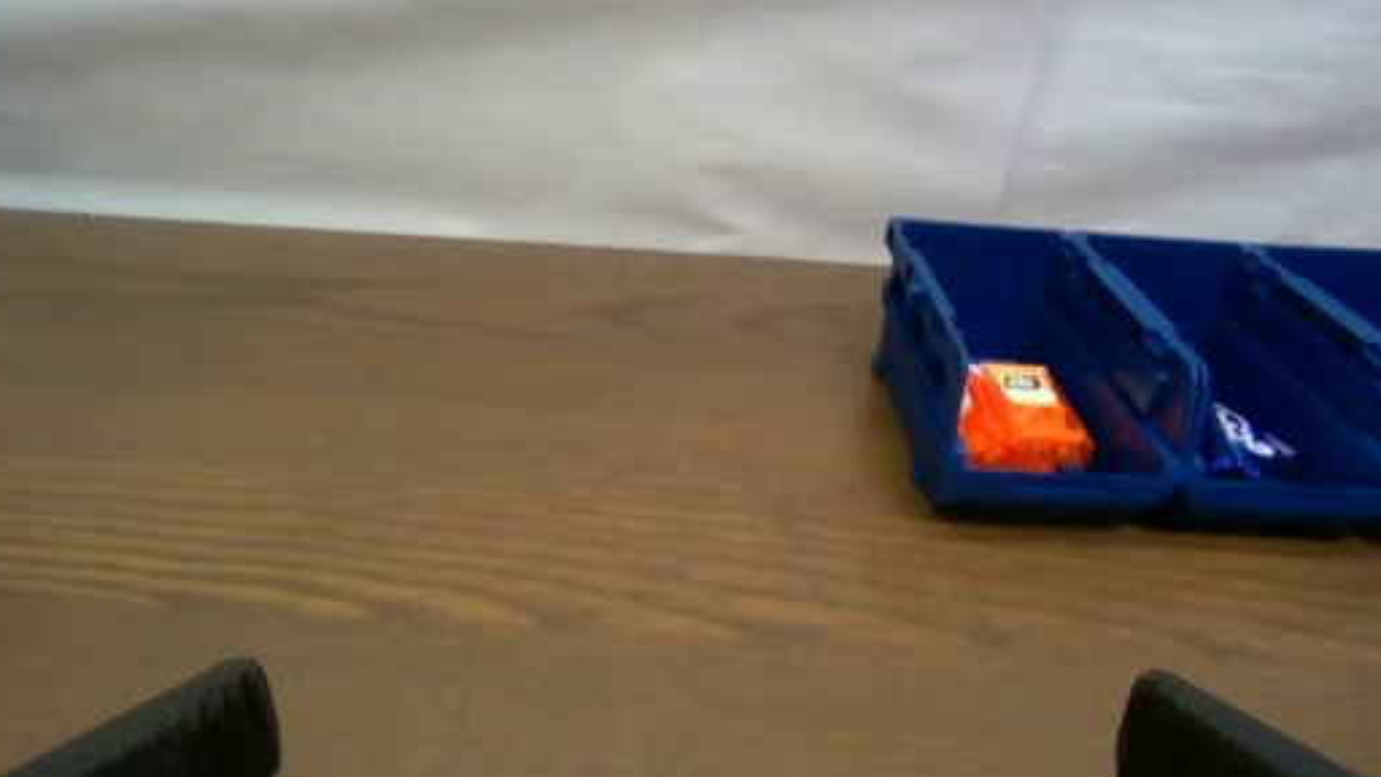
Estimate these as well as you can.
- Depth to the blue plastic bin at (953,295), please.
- 47.1 cm.
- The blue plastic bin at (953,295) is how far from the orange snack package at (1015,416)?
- 10.9 cm.
